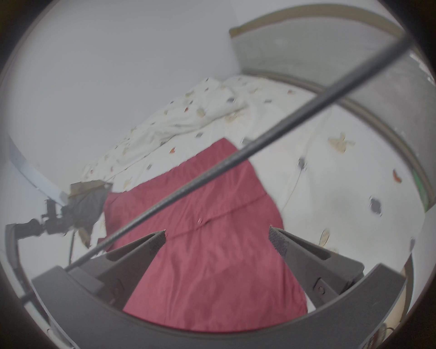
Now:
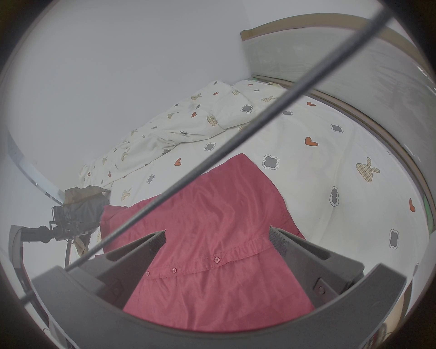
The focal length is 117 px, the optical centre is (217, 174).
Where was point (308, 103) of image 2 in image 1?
[288, 92]
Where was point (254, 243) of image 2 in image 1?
[229, 205]
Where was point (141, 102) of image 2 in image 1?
[139, 102]
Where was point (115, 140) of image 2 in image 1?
[115, 139]
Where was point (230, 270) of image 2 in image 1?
[209, 228]
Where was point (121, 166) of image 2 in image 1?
[123, 160]
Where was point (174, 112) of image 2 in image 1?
[170, 108]
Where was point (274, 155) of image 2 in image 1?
[251, 136]
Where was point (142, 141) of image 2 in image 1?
[141, 136]
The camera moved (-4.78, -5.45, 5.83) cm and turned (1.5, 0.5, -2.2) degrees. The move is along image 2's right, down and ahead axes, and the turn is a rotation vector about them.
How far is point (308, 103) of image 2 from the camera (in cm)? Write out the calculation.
In image 1: (288, 92)
Lens distortion: too large to triangulate
Depth by eye ≈ 39.0 cm
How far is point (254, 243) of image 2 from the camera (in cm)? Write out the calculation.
In image 1: (229, 205)
Lens distortion: too large to triangulate
Depth by eye ≈ 19.5 cm
